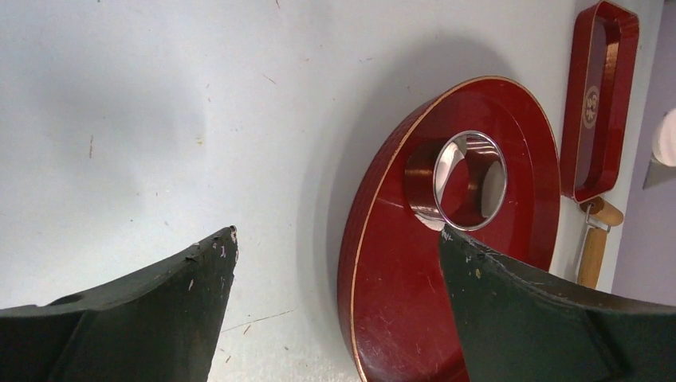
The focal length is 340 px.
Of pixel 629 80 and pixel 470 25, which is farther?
pixel 629 80

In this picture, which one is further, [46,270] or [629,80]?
[629,80]

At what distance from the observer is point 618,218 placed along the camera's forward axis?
1.683 ft

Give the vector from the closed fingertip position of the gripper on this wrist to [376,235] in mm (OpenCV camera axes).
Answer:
(28, 13, 98)

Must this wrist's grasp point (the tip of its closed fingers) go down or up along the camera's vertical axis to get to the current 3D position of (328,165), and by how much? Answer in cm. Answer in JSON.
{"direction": "up", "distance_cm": 3.5}

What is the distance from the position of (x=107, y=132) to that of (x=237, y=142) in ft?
0.190

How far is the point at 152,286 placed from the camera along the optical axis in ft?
0.273

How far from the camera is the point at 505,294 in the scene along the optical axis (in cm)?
8.8

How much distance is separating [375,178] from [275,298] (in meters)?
0.097

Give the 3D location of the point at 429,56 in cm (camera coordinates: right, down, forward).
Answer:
(6.7, -10.1, 25.7)

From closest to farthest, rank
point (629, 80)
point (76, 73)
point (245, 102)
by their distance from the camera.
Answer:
point (76, 73), point (245, 102), point (629, 80)

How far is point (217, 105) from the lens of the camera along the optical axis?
17.2 cm

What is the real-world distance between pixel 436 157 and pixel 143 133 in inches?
6.88

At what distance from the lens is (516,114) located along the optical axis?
0.331 m

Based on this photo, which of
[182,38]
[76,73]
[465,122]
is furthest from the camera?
[465,122]

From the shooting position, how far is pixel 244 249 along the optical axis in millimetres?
192

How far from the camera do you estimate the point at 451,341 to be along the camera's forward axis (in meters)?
0.334

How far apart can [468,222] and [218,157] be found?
17.8cm

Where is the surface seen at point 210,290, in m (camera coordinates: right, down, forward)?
(-0.045, 0.035, 0.118)

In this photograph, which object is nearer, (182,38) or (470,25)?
(182,38)

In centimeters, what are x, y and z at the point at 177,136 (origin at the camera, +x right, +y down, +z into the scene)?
(-7.8, -2.6, 16.3)

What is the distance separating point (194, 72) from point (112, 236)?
3.33 inches

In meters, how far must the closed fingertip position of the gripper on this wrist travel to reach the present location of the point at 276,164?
0.068

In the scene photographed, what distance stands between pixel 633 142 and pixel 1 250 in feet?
2.644

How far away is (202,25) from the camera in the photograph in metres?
0.162

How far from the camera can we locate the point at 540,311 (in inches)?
2.86

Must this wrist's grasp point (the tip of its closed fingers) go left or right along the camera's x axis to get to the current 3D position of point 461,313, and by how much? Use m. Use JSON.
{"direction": "right", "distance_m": 0.045}
